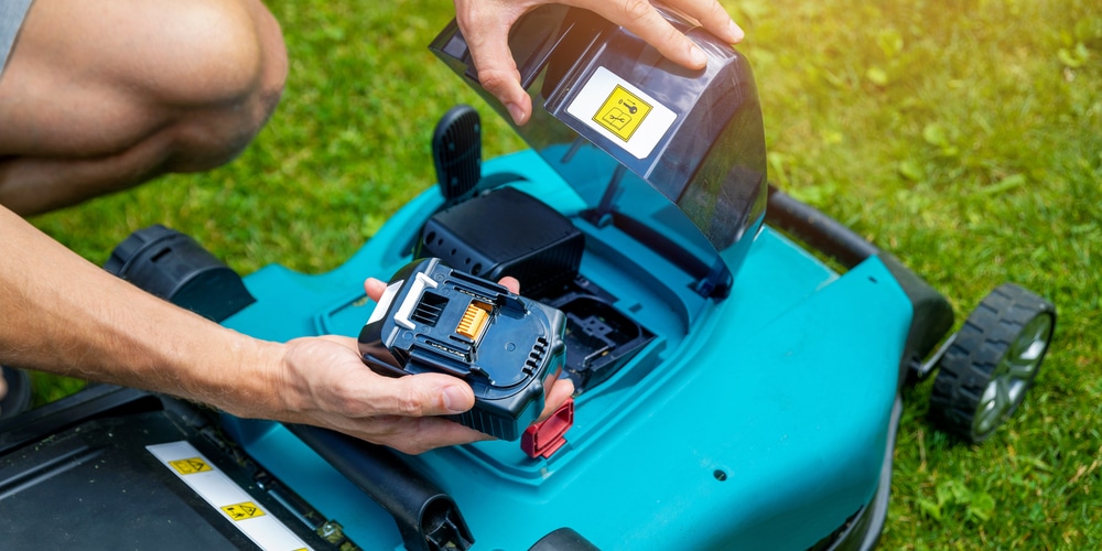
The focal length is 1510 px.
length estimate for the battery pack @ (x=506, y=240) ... 11.4cm.
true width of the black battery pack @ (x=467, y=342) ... 8.7cm.
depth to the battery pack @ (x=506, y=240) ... 107.2cm.
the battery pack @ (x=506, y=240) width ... 6.4cm.
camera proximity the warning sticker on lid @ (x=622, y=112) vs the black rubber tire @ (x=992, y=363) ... The warning sticker on lid.
